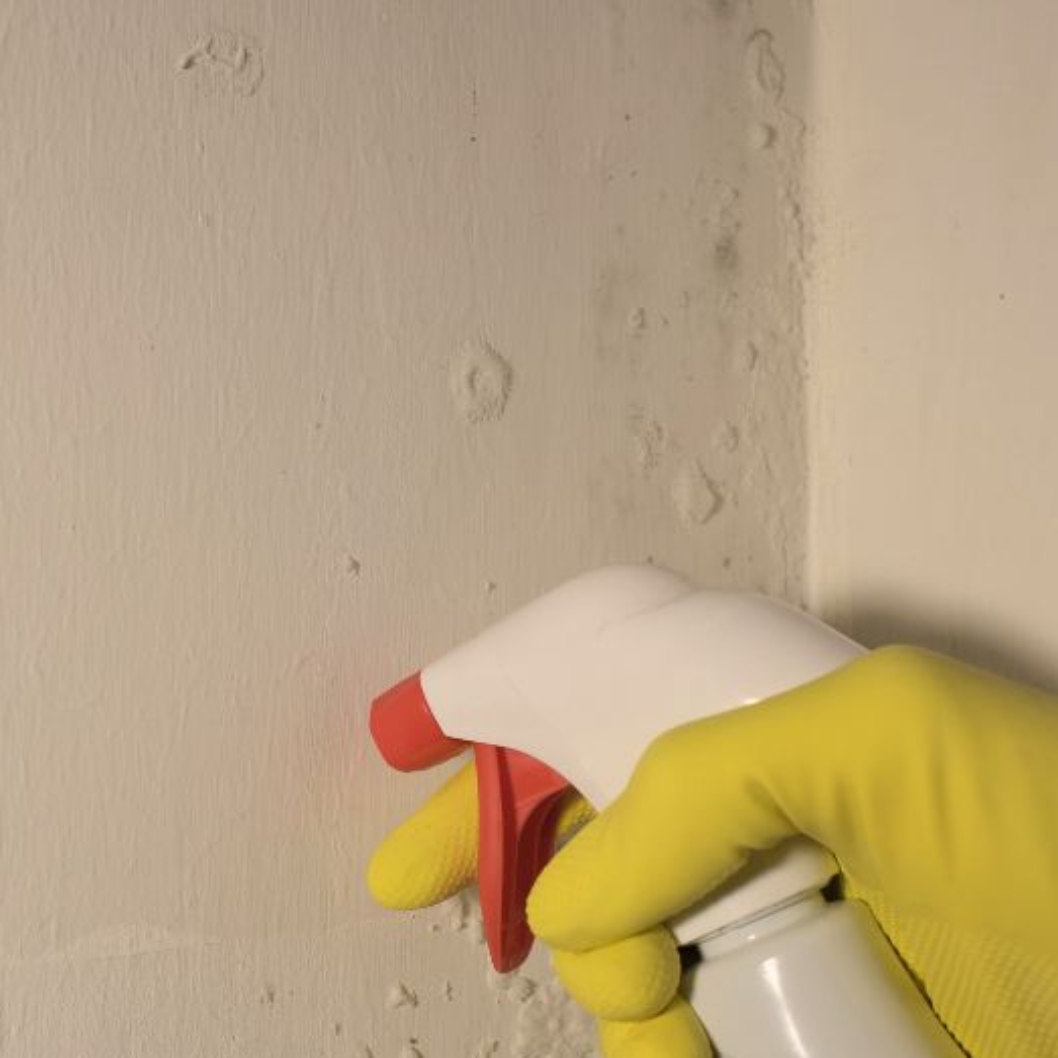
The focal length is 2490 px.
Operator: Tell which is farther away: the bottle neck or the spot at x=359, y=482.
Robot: spot at x=359, y=482
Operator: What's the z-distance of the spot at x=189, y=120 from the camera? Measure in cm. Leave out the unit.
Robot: 57.0
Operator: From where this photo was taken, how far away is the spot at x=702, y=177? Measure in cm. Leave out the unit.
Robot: 66.0
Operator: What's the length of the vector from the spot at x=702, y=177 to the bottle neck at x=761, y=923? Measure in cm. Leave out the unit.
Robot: 24.4
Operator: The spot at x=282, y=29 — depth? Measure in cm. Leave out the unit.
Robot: 58.5
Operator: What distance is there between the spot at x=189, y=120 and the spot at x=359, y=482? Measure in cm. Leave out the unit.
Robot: 9.4
